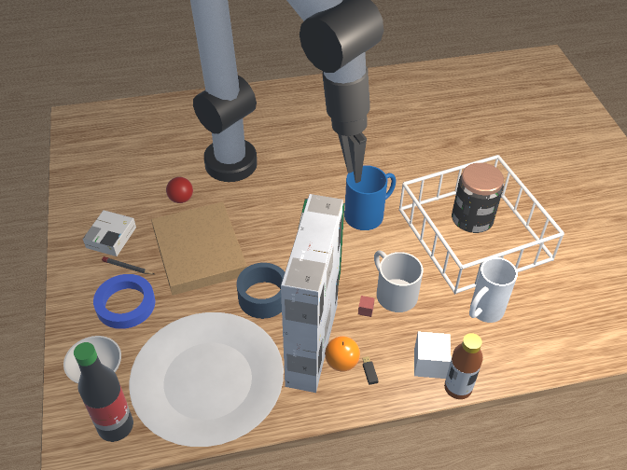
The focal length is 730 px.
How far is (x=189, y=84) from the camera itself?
284.6cm

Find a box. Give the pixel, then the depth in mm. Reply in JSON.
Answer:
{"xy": [109, 233], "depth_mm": 1479}

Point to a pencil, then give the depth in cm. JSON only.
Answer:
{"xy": [126, 266], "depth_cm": 145.1}

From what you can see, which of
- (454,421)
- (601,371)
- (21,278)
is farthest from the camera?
(21,278)

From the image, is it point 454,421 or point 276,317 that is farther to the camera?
point 454,421

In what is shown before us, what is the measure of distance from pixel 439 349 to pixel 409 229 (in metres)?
0.335

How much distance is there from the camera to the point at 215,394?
127.0cm

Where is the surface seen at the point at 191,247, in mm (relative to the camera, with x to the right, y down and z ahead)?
(-242, 25, 1457)

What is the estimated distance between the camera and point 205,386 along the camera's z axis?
1.281 m

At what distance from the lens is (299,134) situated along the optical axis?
68.08 inches

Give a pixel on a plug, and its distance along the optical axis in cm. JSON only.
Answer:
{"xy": [369, 371], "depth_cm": 129.7}

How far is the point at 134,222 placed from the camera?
1518mm

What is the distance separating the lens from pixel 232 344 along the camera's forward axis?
1.337 metres

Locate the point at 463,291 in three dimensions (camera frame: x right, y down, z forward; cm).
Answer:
(29.2, 11.0, 142.7)

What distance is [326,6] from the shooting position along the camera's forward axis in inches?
43.48

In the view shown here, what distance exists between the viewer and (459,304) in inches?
55.38

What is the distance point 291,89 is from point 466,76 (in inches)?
17.79

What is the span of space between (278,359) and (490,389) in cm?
37.7

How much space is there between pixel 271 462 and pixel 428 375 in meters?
0.700

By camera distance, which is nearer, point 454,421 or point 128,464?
point 128,464
